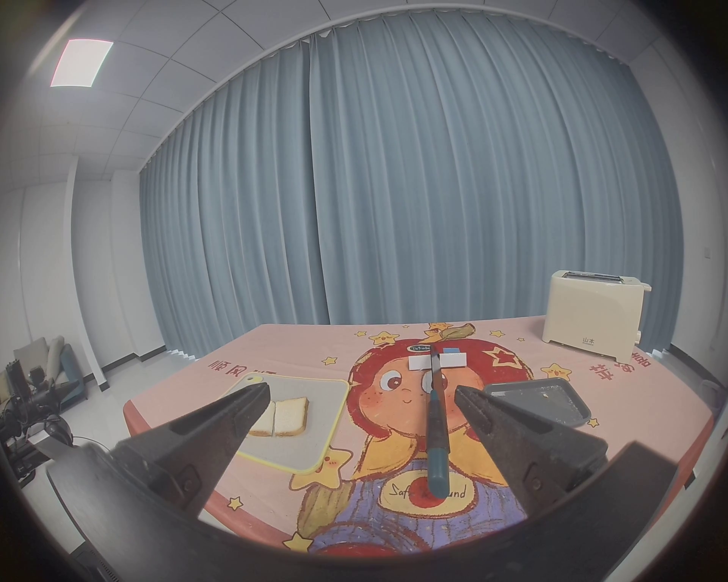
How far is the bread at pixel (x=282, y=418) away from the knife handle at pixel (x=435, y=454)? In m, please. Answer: 0.229 m
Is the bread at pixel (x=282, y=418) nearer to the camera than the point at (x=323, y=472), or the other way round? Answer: the point at (x=323, y=472)
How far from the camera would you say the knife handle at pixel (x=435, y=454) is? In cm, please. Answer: 15.1 cm
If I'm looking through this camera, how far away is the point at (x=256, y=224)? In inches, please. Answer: 48.9 in
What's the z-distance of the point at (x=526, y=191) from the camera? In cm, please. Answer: 79.9 cm
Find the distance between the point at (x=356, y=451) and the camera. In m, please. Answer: 0.212 m
